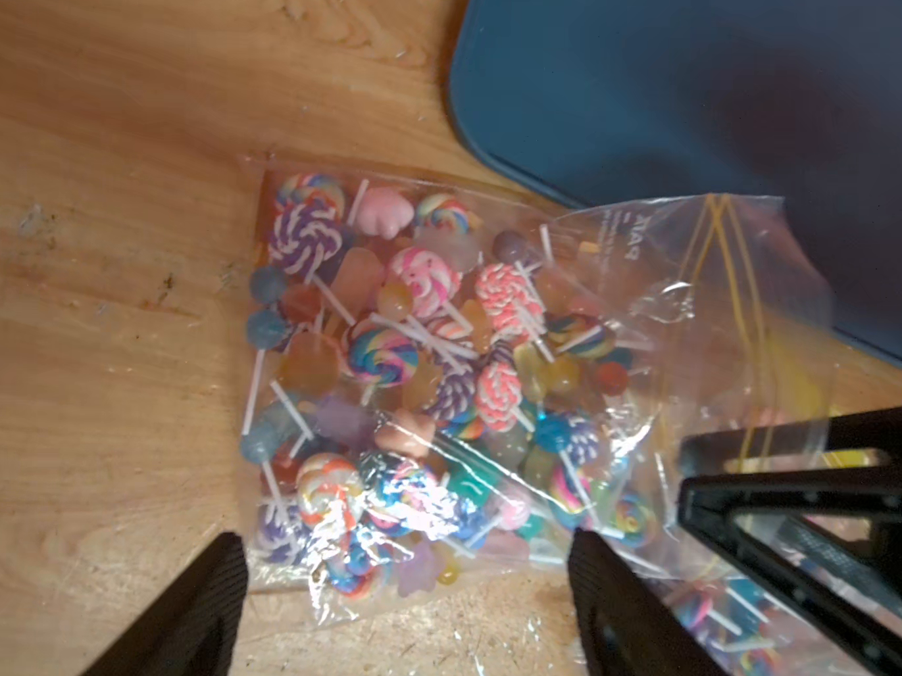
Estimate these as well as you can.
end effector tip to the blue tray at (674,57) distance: 27.5cm
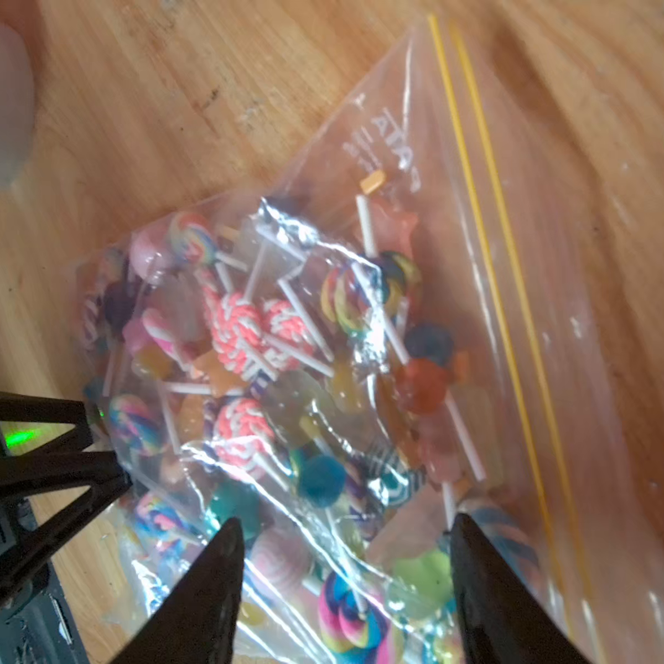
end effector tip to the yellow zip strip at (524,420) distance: 5.7cm
